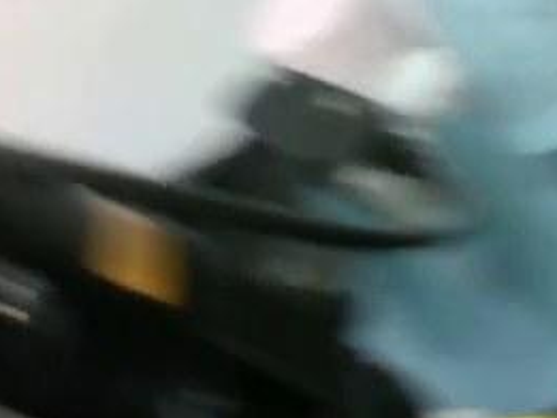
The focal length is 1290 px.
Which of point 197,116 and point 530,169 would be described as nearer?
point 530,169

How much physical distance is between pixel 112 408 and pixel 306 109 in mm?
171

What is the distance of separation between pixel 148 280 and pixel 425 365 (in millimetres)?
266

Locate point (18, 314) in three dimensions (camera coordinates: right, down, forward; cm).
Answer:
(-5.4, 2.2, 27.7)

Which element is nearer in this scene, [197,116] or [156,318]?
[156,318]

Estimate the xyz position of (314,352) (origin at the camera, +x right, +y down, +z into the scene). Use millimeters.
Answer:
(8, 34, 301)

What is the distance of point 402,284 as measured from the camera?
20.00 inches

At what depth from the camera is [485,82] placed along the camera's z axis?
0.473 metres

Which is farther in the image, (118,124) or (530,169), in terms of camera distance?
(118,124)

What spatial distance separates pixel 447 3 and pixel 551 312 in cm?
13.5

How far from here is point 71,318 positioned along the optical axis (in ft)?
0.917

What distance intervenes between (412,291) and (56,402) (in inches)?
9.51

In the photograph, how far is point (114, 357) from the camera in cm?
28.6

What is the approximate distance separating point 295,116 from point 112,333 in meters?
0.171

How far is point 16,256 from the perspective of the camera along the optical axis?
27.3cm

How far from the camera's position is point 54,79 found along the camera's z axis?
0.834m

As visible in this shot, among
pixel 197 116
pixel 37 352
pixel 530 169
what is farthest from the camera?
pixel 197 116

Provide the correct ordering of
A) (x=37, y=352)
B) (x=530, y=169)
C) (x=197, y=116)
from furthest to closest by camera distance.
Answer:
(x=197, y=116) → (x=530, y=169) → (x=37, y=352)

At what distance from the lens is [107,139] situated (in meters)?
0.862

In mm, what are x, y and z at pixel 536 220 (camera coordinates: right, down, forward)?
(97, 4, 477)

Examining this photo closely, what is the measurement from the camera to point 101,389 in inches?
11.38

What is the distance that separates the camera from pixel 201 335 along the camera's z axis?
28.6 cm

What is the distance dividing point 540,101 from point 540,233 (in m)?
0.050
